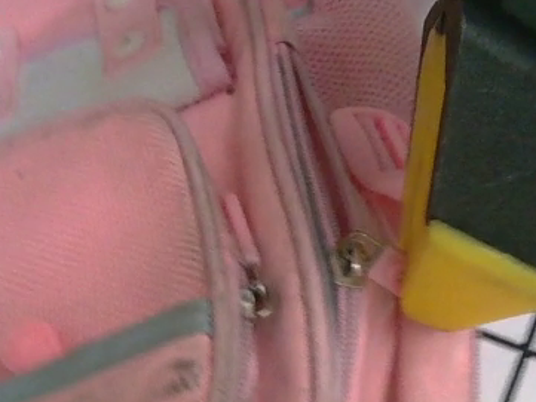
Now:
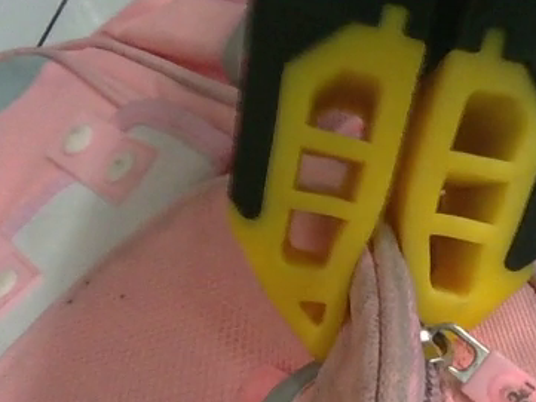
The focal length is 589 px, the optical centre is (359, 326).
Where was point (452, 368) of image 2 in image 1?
moved
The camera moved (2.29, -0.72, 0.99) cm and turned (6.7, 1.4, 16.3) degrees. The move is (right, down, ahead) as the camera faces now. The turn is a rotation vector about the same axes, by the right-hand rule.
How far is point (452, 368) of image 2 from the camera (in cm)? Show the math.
In image 1: it moved, so can't triangulate
Depth ~ 10.6 cm
